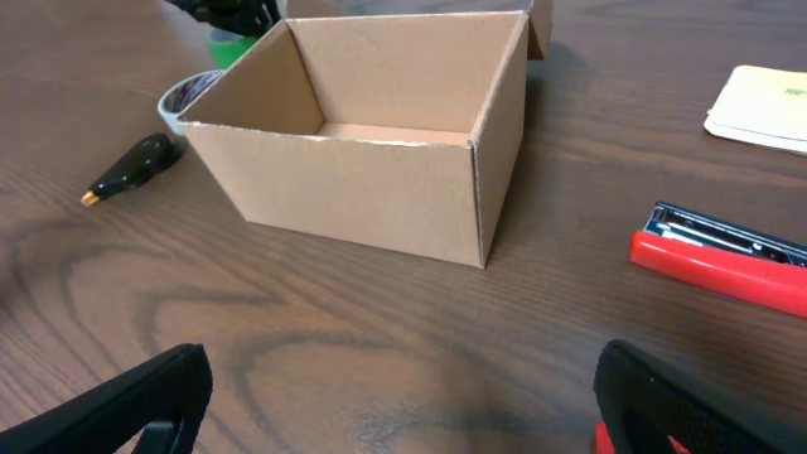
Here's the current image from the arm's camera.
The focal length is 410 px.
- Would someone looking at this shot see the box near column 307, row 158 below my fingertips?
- no
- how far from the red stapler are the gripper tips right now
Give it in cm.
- 20.5 cm
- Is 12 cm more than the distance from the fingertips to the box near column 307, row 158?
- no
